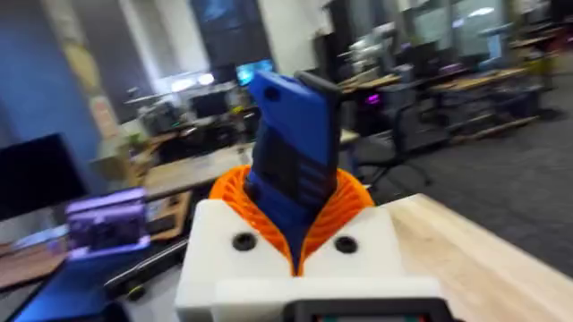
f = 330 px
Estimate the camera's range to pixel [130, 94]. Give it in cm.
502 centimetres

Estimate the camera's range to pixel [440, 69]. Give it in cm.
451 centimetres

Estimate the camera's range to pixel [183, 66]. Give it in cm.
613 centimetres

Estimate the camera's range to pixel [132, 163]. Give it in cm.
249 centimetres

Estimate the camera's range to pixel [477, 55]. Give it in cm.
483 centimetres

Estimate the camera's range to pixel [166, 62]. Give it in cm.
597 centimetres

